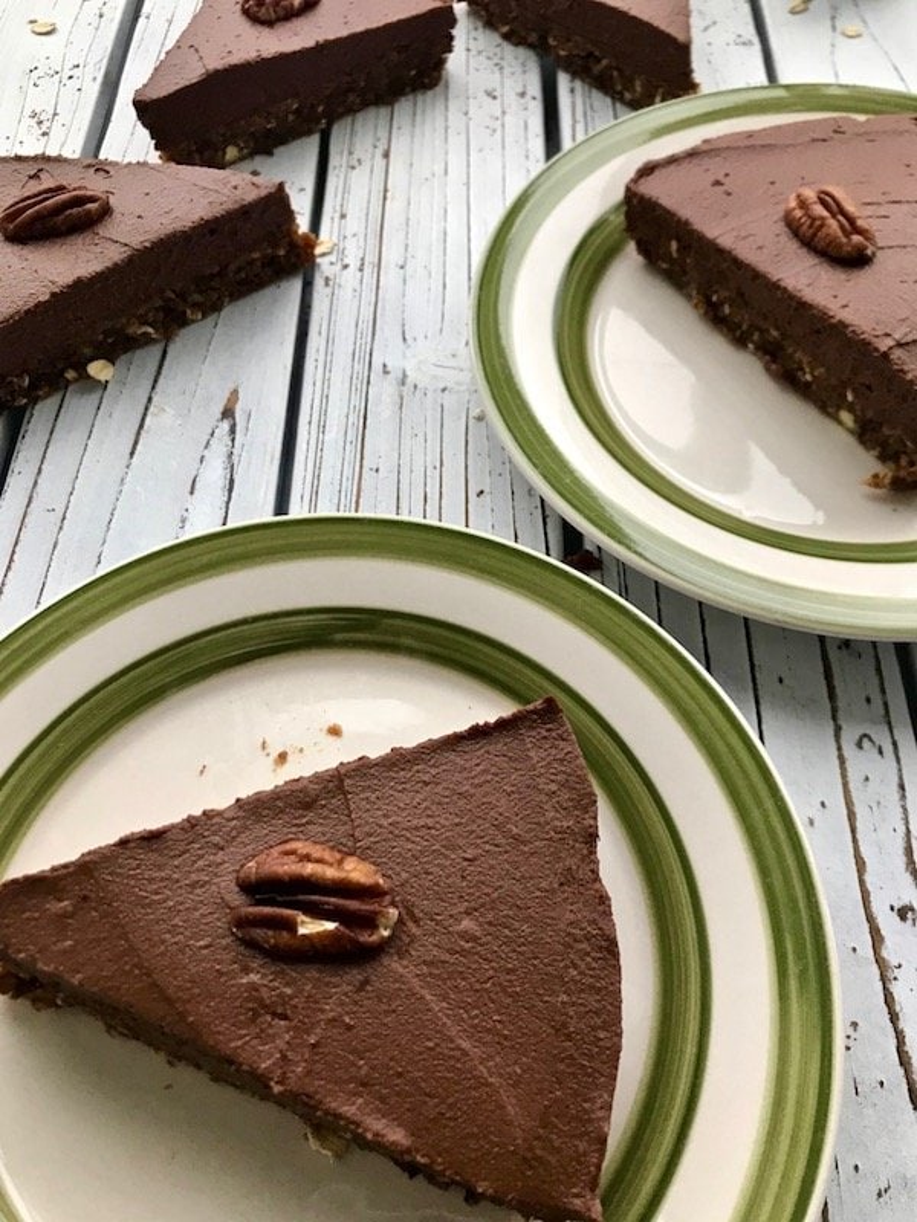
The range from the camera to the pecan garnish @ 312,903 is 32.7 cm.
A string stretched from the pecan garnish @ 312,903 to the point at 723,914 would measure 8.5 cm.
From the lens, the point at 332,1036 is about 32.3 cm away.
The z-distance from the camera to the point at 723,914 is 34.0 cm.
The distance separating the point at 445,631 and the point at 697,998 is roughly 10.3 cm.
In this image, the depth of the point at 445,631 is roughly 38.4 cm.
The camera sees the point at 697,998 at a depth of 33.5 cm.
